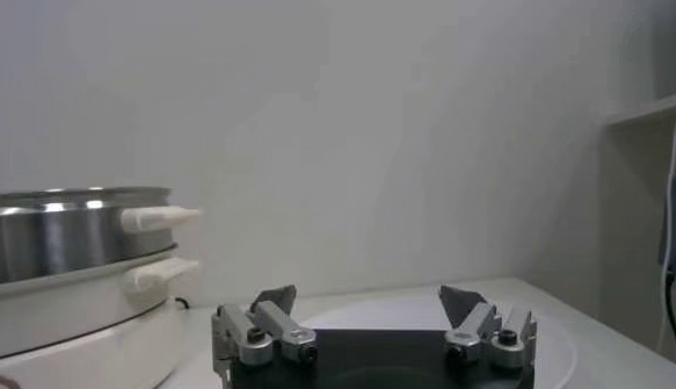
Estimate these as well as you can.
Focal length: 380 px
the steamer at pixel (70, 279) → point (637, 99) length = 942 millimetres.
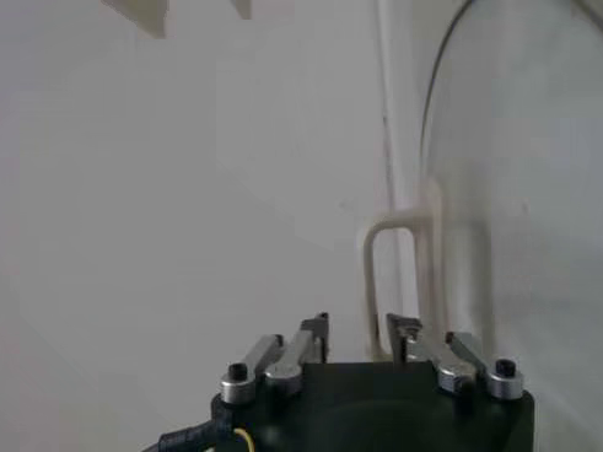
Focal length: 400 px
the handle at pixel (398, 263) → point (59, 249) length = 470 millimetres.
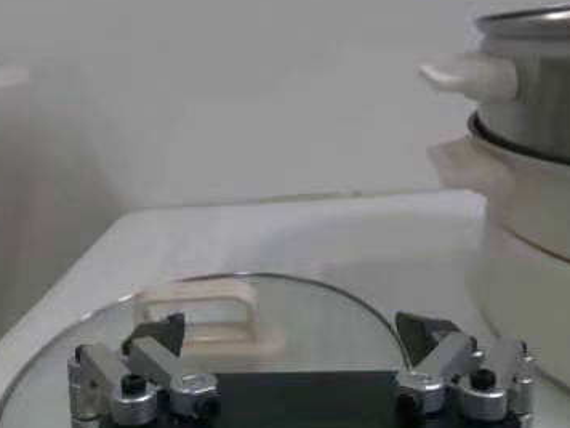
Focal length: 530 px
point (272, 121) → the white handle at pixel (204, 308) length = 362 millimetres.
